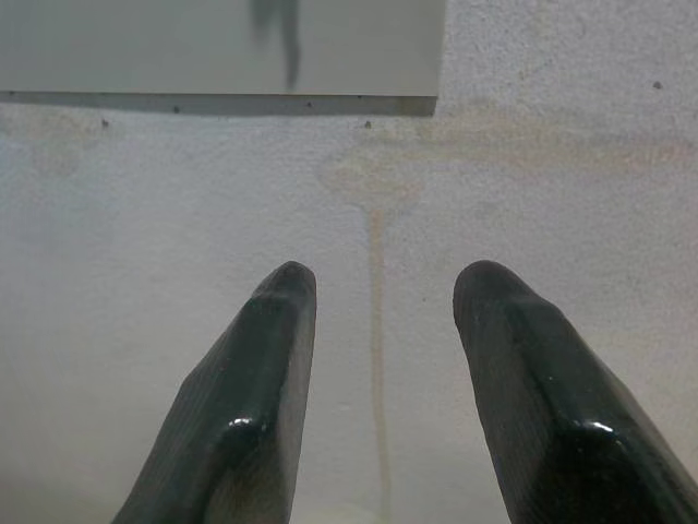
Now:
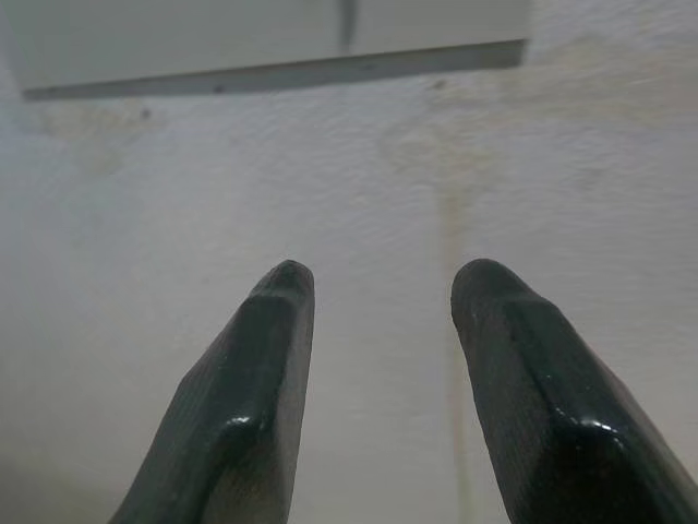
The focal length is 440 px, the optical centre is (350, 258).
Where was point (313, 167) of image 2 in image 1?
[258, 184]
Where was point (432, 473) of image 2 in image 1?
[356, 457]
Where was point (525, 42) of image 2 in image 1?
[435, 98]
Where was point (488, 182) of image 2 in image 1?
[405, 207]
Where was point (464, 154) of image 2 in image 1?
[386, 183]
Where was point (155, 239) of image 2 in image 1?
[107, 239]
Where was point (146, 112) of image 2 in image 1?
[105, 123]
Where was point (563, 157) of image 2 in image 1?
[464, 191]
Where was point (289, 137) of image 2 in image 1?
[238, 156]
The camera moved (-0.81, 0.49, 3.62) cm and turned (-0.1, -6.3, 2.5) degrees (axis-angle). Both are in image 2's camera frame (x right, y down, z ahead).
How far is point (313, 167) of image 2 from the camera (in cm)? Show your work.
Match in image 1: (258, 184)
Lens distortion: small
Corrected for the turn = (258, 184) rotated by (0.1, 6.3, -2.5) degrees = (304, 187)
Shift in y = 187 - 167 = 20 px
Pixels from centre = 187 - 258 = -71 px
Depth = (focal length * move down - pixels from centre * move ahead) / shift = (440 * 0.49 - (-71) * 3.62) / 20 = (215.6 - (-257.02)) / 20 = 472.62 / 20 = 23.6 cm
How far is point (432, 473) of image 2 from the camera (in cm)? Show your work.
Match in image 1: (356, 457)
Lens distortion: small
Corrected for the turn = (356, 457) rotated by (0.1, 6.3, -2.5) degrees = (413, 456)
Shift in x = 413 - 432 = -19 px
Pixels from centre = 413 - 350 = 63 px
Depth = (focal length * move right - pixels from centre * move ahead) / shift = (440 * (-0.81) - 63 * 3.62) / (-19) = (-356.4 - 228.06) / (-19) = -584.46 / (-19) = 30.8 cm
